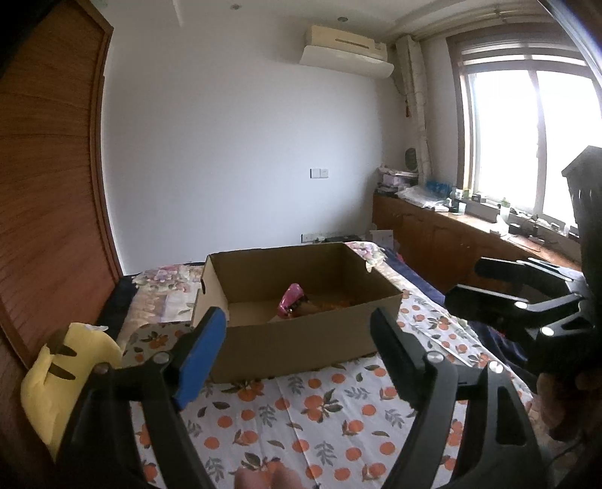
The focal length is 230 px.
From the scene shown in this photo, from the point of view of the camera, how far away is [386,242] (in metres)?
2.002

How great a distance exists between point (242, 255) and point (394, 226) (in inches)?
71.14

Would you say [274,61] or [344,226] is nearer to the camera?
[274,61]

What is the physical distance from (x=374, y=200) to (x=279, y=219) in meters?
0.972

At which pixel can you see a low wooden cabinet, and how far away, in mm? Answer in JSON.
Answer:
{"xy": [452, 237], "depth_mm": 1347}

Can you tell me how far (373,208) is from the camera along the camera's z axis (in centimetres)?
225.0

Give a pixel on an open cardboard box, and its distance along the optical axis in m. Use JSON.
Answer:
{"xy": [301, 339], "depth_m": 0.296}

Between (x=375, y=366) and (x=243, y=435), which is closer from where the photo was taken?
(x=243, y=435)

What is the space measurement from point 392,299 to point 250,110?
1866 millimetres

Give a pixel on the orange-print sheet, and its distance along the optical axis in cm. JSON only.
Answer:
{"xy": [320, 414], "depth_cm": 25.8}

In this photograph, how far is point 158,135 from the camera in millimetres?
1466

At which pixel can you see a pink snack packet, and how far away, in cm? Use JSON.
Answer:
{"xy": [292, 299], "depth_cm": 44.0}

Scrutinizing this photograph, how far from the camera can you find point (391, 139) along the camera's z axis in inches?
80.61

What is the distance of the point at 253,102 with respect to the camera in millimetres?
1601

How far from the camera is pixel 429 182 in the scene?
1.779m

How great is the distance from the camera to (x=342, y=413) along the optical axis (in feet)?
0.841

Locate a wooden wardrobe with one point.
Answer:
(45, 188)

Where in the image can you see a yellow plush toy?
(64, 380)

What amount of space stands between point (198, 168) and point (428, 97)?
218.3 cm

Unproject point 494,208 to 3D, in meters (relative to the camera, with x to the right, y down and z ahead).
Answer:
(1.455, -0.306, 1.241)

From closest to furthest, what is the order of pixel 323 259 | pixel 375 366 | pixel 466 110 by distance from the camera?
1. pixel 375 366
2. pixel 323 259
3. pixel 466 110

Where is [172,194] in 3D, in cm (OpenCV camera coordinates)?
(-105.9, -46.4, 169.2)

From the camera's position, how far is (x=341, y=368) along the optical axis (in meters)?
0.336
